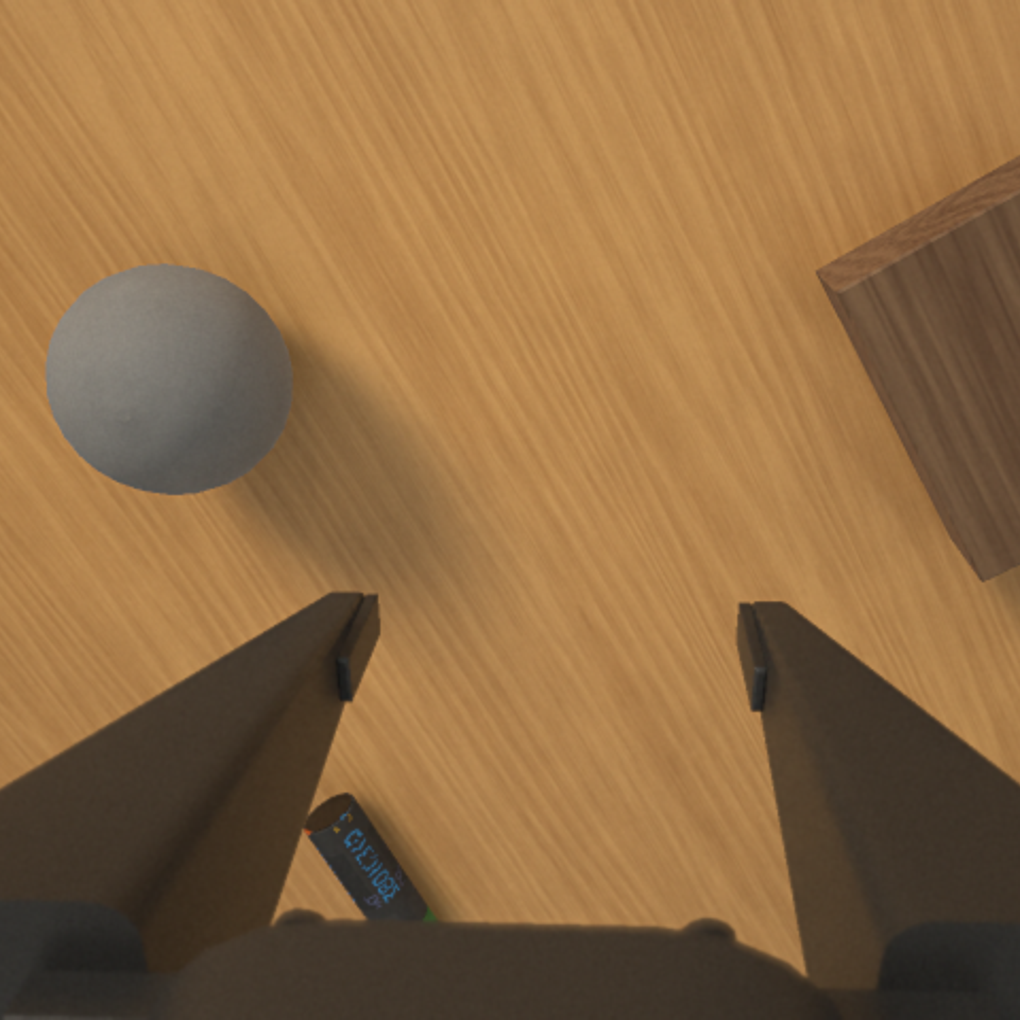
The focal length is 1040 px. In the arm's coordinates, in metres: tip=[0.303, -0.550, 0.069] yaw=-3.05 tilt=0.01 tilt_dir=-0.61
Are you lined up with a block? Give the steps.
Block: at (1012, 362)
Going straight down, the gripper lands at: (581, 418)
Gap right in the image ≈ 0.105 m
Gap up in the image ≈ 0.026 m
Image right, in the arm's axes = (cos(yaw), sin(yaw)) = (cos(-3.05), sin(-3.05)) = (-0.996, -0.091)
Image up, in the arm's axes = (-sin(yaw), cos(yaw)) = (0.091, -0.996)
Move = gap right * image right + gap up * image up = 0.105 * (-0.996, -0.091) + 0.026 * (0.091, -0.996) = (-0.102, -0.035) m
Goal = tip + move = (0.303, -0.550) + (-0.102, -0.035) = (0.201, -0.585) m
Length of the move = sqrt((-0.102)^2 + (-0.035)^2) = 0.108 m
Lined up (within 0.02 m)? 0.108 >= 0.02, so no
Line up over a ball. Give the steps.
Ball: at (168, 379)
Going straight down, the gripper lands at: (581, 418)
Gap right in the image ≈ -0.091 m
Gap up in the image ≈ 0.024 m
Image right, in the arm's axes = (cos(yaw), sin(yaw)) = (cos(-3.05), sin(-3.05)) = (-0.996, -0.091)
Image up, in the arm's axes = (-sin(yaw), cos(yaw)) = (0.091, -0.996)
Move = gap right * image right + gap up * image up = -0.091 * (-0.996, -0.091) + 0.024 * (0.091, -0.996) = (0.093, -0.016) m
Goal = tip + move = (0.303, -0.550) + (0.093, -0.016) = (0.396, -0.566) m
Length of the move = sqrt(0.093^2 + (-0.016)^2) = 0.094 m
Lined up already (within 0.02 m)? 0.094 >= 0.02, so no
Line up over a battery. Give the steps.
Battery: at (364, 861)
Going straight down, the gripper lands at: (581, 418)
Gap right in the image ≈ -0.067 m
Gap up in the image ≈ -0.143 m
Image right, in the arm's axes = (cos(yaw), sin(yaw)) = (cos(-3.05), sin(-3.05)) = (-0.996, -0.091)
Image up, in the arm's axes = (-sin(yaw), cos(yaw)) = (0.091, -0.996)
Move = gap right * image right + gap up * image up = -0.067 * (-0.996, -0.091) + (-0.143) * (0.091, -0.996) = (0.054, 0.149) m
Goal = tip + move = (0.303, -0.550) + (0.054, 0.149) = (0.357, -0.401) m
Length of the move = sqrt(0.054^2 + 0.149^2) = 0.158 m
Lined up already (within 0.02 m)? 0.158 >= 0.02, so no
